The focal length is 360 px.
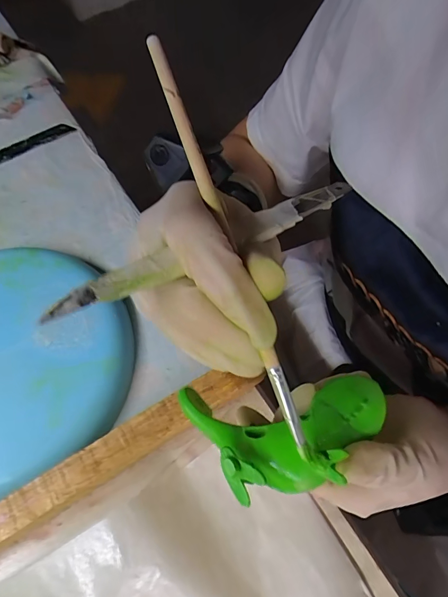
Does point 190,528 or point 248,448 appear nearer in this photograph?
point 248,448

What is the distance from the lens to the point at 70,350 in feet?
0.840

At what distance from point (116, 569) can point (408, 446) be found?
0.164m

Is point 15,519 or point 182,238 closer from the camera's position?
point 182,238

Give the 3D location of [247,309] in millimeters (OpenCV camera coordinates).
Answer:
(8, 4, 123)

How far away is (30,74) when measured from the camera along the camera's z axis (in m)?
0.391

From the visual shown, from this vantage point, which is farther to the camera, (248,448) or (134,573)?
(134,573)

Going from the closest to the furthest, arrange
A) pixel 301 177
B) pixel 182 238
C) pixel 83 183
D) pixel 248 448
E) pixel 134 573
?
1. pixel 182 238
2. pixel 248 448
3. pixel 134 573
4. pixel 301 177
5. pixel 83 183

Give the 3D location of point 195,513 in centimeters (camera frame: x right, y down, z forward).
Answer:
(-1.8, 13.1, 21.9)

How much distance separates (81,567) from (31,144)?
35.6 centimetres

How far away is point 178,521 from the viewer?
21.1cm

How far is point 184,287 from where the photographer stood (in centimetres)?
13.1

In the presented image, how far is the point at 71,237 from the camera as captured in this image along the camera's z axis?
316 millimetres

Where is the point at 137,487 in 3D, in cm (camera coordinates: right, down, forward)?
(-5.6, 12.3, 23.4)

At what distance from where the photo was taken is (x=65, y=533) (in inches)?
8.81

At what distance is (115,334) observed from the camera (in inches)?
10.31

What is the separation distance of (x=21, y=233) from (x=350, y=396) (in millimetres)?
298

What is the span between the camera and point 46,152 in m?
0.354

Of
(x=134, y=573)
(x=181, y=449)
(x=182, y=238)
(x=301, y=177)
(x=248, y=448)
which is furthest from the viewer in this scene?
(x=301, y=177)

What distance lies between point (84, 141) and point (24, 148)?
58 mm

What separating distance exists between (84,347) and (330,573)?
207 millimetres

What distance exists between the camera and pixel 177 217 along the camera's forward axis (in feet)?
0.394

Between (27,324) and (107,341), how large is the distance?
0.200 feet
